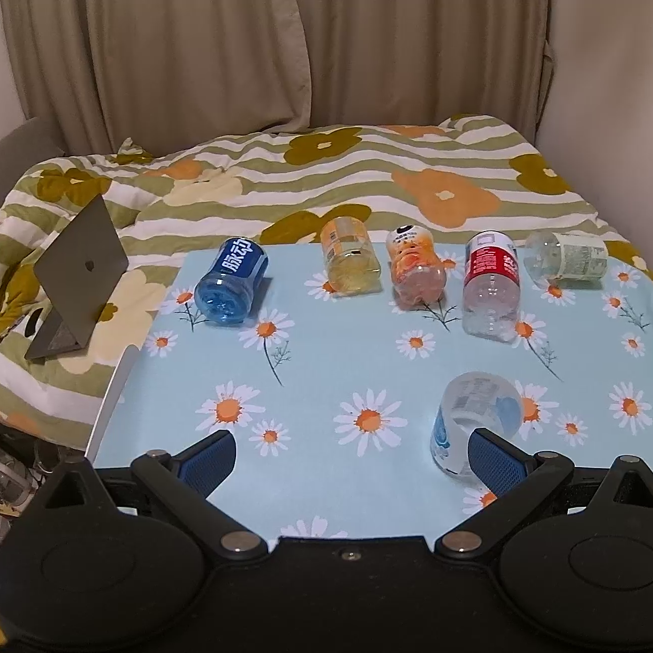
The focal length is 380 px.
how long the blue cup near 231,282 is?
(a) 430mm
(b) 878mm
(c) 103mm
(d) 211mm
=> c
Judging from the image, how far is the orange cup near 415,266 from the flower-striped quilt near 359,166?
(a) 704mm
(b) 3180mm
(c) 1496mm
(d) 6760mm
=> a
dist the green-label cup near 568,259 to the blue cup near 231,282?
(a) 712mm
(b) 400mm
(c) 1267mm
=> b
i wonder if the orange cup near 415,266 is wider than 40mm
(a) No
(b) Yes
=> b
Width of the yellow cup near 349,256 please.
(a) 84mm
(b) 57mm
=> b
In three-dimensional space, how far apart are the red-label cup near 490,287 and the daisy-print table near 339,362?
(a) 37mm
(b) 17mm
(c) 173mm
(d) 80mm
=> c
